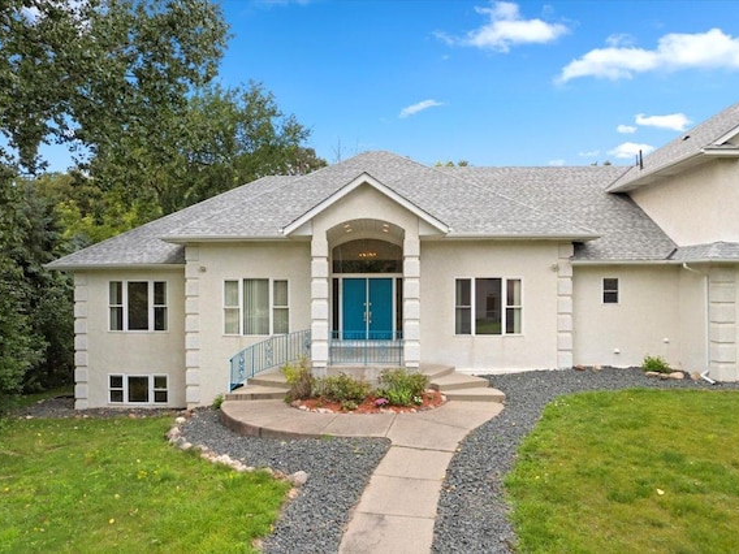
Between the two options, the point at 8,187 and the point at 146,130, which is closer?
the point at 8,187

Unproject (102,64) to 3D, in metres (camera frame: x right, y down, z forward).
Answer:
(-5.57, -4.43, 10.46)

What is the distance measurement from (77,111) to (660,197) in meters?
15.8

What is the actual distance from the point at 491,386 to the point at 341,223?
5148mm

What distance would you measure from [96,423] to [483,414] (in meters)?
9.79

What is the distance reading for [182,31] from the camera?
472 inches

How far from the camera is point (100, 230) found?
2913cm

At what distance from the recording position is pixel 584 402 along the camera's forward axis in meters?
10.1

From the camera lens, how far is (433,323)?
1352cm

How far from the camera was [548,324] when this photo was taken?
13512 millimetres

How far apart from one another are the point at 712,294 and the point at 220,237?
12.4 m

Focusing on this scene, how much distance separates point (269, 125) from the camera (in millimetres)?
30306

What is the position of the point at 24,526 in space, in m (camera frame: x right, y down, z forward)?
(-3.89, 2.80, 5.63)

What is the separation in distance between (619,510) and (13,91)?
12491mm

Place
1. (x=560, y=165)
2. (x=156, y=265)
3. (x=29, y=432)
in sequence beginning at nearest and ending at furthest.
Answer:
(x=29, y=432) < (x=156, y=265) < (x=560, y=165)

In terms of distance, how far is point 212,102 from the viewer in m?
29.2

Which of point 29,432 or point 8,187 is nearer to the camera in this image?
point 8,187

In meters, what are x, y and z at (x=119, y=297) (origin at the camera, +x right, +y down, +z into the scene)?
(-7.55, 0.61, 15.15)

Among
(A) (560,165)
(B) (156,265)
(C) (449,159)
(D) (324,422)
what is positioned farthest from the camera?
(C) (449,159)

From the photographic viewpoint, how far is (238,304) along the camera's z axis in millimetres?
13640

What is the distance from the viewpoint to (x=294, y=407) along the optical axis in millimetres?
10303

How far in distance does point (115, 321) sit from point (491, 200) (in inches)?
462
